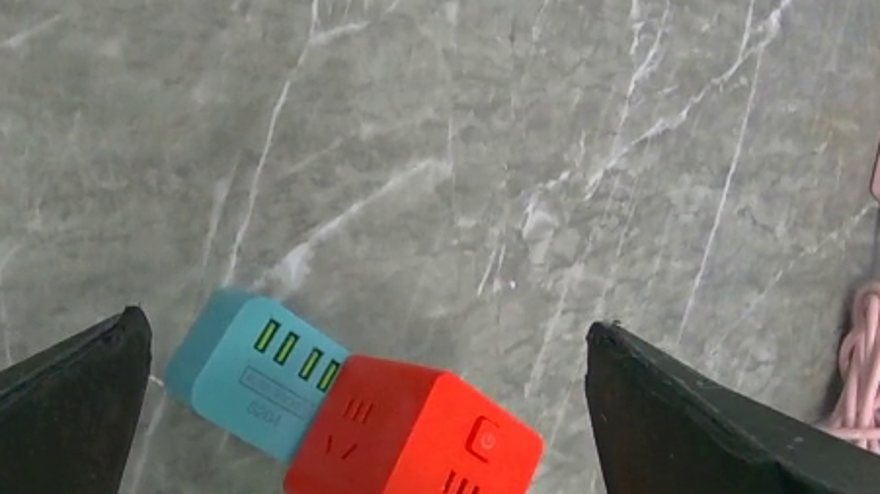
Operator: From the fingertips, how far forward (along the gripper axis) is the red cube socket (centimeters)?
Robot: 2.2
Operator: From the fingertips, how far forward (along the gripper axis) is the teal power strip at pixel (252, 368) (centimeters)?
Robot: 6.1
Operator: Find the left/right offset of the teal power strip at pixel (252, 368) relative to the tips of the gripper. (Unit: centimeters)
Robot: left 4.7
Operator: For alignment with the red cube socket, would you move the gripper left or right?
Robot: right
